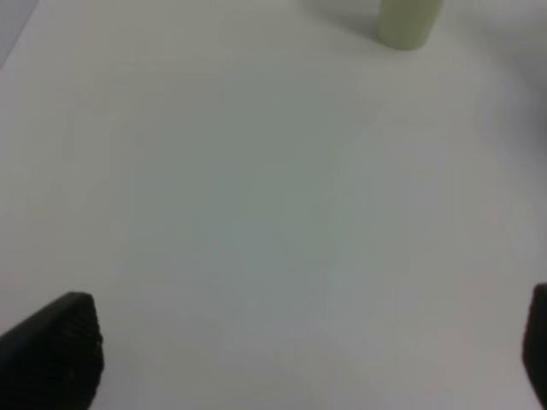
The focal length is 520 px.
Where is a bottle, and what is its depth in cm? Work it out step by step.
Pixel: (407, 20)
Opposite edges: (379, 24), (433, 24)
Apparent span = 433 − 379 = 54 px
Physical span ≈ 4.7 cm
Depth = focal length × physical span / apparent span = 520 × 4.7 / 54 = 45.3 cm
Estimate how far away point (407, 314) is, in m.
0.31
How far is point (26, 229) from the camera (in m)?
0.35
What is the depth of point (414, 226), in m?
0.35
